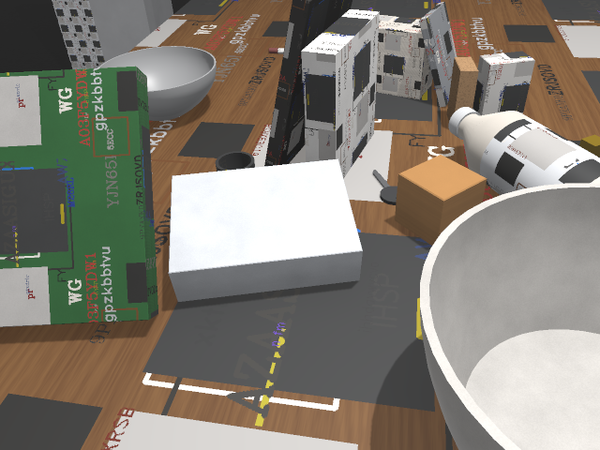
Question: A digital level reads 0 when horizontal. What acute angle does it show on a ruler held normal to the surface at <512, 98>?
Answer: 0°

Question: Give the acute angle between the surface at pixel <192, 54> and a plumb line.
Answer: 10°

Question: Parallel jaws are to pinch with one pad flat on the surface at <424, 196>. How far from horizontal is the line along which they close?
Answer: 1°

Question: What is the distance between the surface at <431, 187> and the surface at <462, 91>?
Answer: 19.4 cm

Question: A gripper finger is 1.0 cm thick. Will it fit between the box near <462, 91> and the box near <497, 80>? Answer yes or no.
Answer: Yes

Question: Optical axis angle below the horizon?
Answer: 38°

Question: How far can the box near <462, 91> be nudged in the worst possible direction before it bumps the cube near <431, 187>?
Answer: 13.9 cm

